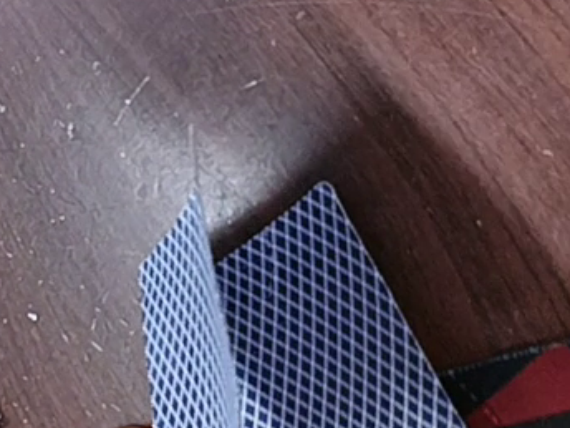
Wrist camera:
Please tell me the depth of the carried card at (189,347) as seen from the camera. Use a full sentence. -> The depth of the carried card at (189,347) is 12.6 cm.
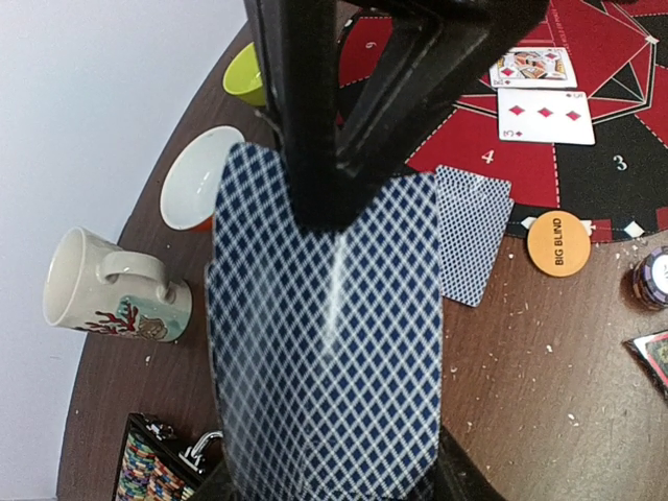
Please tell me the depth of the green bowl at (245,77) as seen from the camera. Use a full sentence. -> The depth of the green bowl at (245,77) is 39.7 cm.
